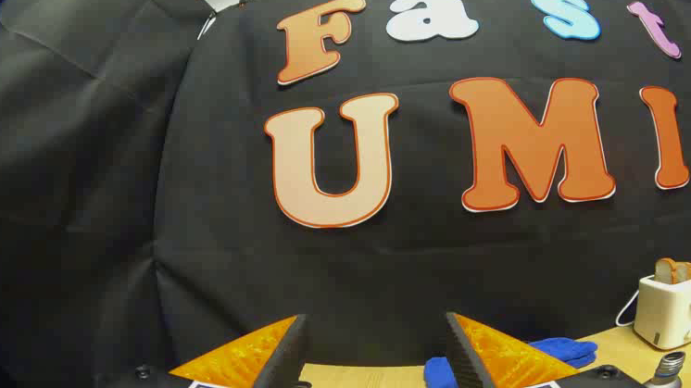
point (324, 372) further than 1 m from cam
No.

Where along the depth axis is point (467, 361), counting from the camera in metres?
Around 0.093 m.

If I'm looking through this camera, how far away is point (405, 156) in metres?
Around 0.612 m.

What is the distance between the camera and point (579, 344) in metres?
Around 0.391 m.

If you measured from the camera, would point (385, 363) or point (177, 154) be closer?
Point (385, 363).

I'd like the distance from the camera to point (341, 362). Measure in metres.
Around 0.626 m.

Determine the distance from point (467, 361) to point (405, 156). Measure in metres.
Around 0.551 m.

